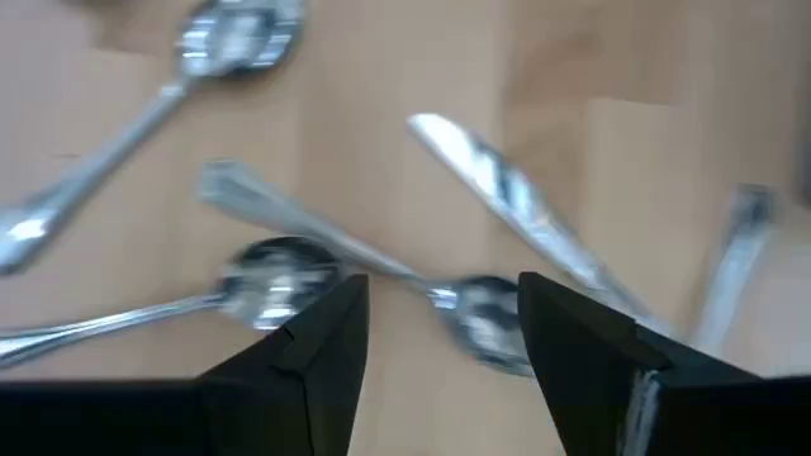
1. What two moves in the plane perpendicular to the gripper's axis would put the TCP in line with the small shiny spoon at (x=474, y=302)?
Right by 0.8 inches, down by 1.7 inches.
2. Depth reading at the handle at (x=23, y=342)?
Approximately 6.7 inches.
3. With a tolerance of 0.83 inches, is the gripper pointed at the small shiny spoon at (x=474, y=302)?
No.
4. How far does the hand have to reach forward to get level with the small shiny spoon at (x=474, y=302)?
Approximately 2.8 inches.
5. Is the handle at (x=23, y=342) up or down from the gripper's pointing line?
Down.
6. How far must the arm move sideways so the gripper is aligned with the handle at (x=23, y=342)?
Left by 6.7 inches.
